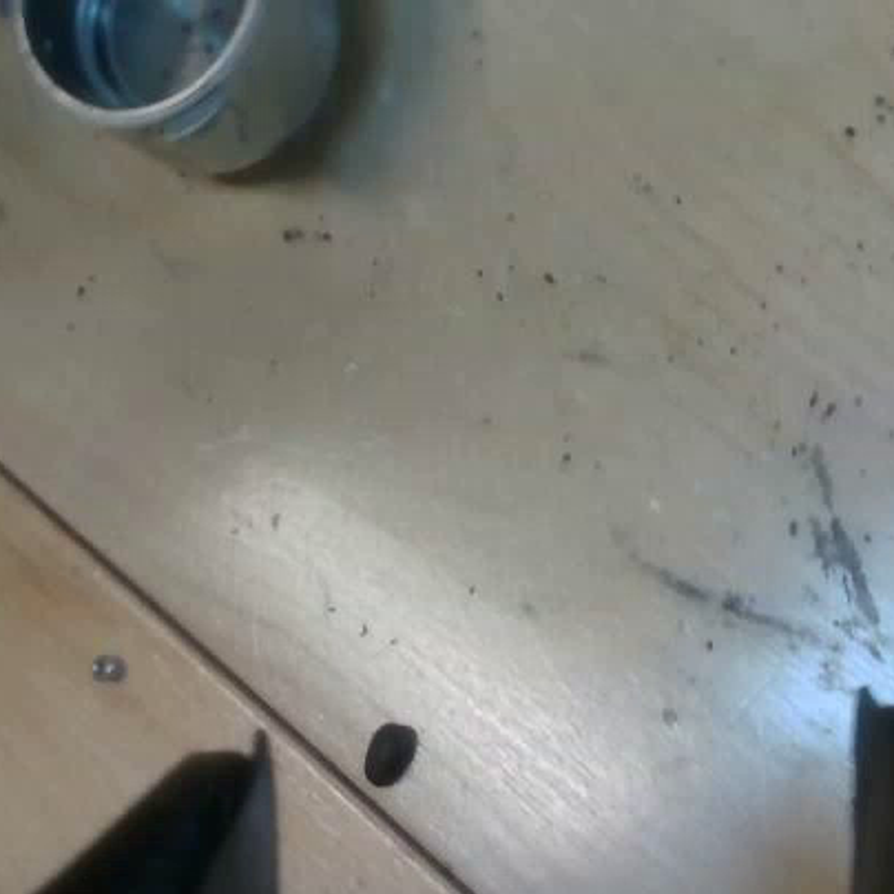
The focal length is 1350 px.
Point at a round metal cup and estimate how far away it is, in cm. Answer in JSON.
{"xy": [175, 67], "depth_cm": 28.7}
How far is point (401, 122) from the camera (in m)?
0.275
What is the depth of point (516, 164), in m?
0.264
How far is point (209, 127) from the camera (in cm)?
26.0
